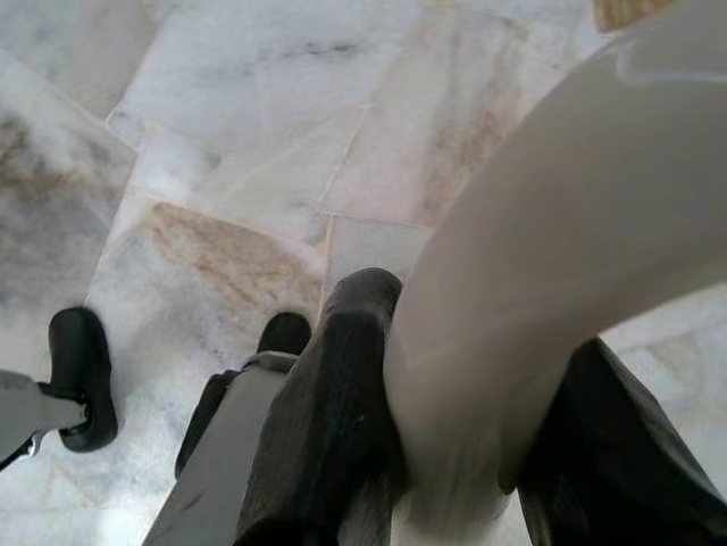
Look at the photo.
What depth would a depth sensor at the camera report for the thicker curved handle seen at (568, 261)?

About 6.6 cm.

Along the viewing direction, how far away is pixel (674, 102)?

About 6.0 cm.

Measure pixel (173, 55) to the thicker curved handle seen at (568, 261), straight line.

About 68.8 cm.

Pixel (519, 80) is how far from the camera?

About 65.8 cm.

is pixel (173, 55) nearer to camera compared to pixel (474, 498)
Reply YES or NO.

NO.

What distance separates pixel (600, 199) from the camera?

About 6.4 cm.

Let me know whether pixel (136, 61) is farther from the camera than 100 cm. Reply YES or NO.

NO.

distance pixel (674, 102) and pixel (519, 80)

About 67.0 cm.

